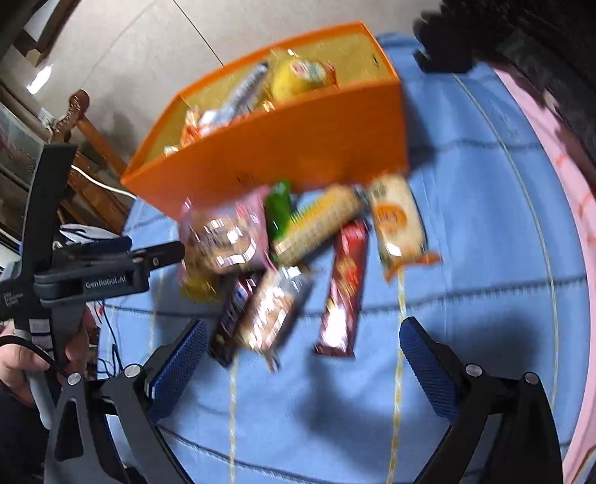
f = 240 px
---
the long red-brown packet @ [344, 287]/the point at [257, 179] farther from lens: The point at [257, 179]
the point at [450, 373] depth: 61 millimeters
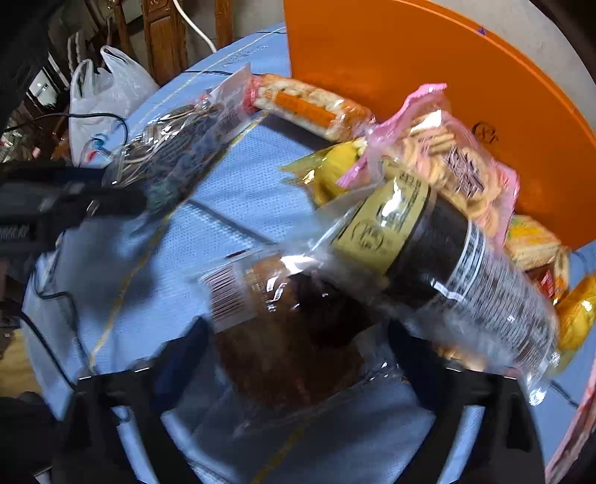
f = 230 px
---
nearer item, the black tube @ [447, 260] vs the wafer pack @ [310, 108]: The black tube
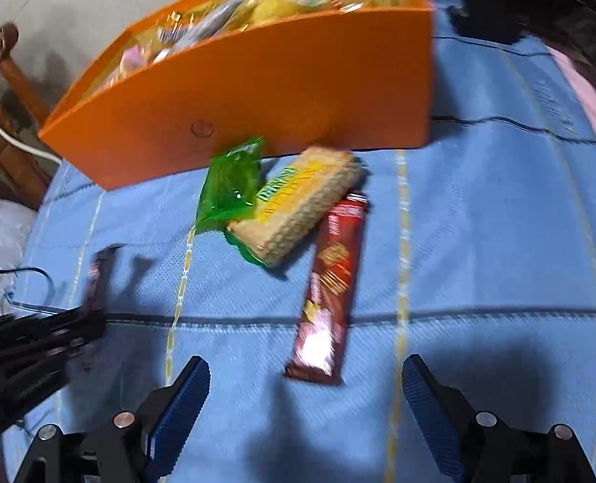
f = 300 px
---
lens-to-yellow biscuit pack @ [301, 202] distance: 182 millimeters
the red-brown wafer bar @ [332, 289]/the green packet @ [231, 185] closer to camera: The red-brown wafer bar
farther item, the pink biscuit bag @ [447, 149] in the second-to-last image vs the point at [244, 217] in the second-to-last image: The point at [244, 217] in the second-to-last image
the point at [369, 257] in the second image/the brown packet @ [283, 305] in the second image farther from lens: The brown packet @ [283, 305] in the second image
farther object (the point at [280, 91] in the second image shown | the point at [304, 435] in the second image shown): The point at [280, 91] in the second image shown
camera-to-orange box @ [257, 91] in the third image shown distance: 169 millimeters
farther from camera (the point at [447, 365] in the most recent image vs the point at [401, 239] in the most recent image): The point at [401, 239] in the most recent image
